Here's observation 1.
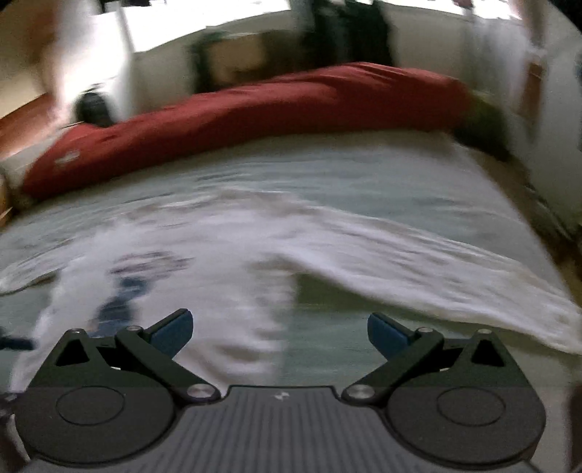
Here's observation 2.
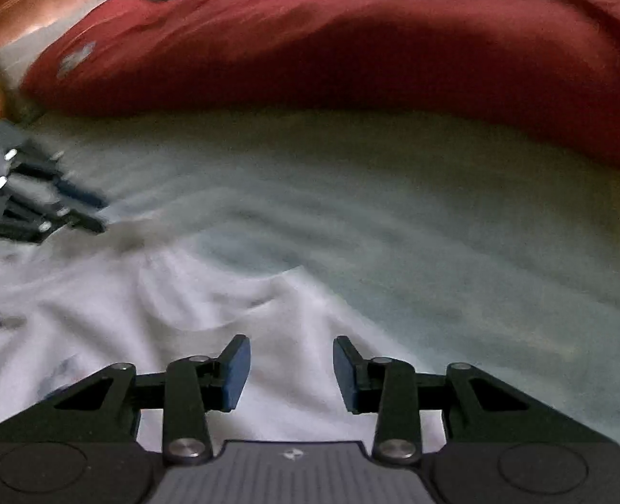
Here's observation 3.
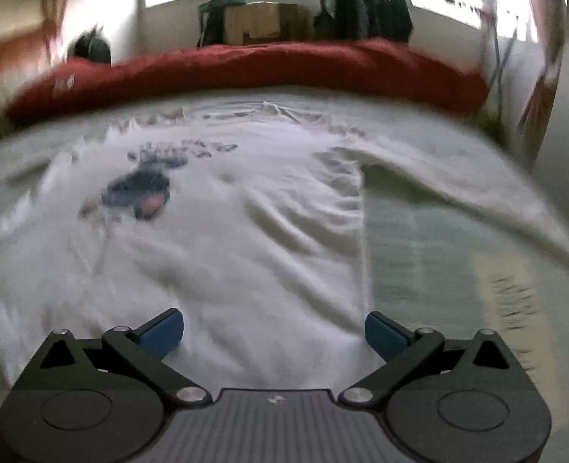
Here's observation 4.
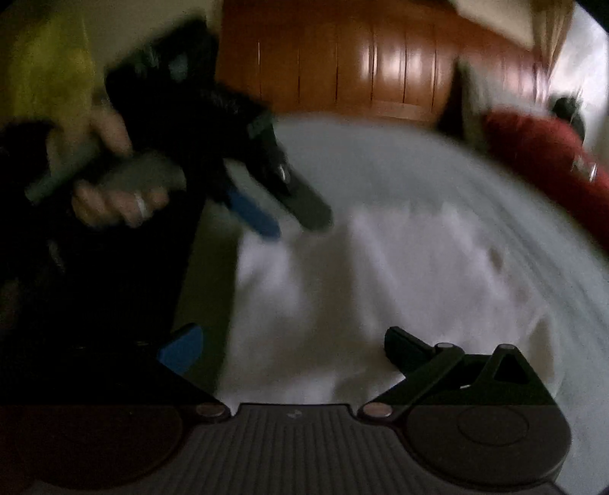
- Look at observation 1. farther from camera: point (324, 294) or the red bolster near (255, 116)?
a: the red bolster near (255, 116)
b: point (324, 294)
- a
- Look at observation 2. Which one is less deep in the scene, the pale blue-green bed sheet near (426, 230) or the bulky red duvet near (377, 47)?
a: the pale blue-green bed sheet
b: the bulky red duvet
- a
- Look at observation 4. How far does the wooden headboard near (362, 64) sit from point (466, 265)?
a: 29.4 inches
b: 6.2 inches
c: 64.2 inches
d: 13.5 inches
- a
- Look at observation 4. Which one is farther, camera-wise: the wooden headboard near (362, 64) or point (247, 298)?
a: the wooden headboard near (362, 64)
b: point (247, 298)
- a
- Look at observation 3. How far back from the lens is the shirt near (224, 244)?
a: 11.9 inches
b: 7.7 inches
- b
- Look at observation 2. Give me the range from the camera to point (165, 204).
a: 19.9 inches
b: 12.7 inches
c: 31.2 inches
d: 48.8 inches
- b
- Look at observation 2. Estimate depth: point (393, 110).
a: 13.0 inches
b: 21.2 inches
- a
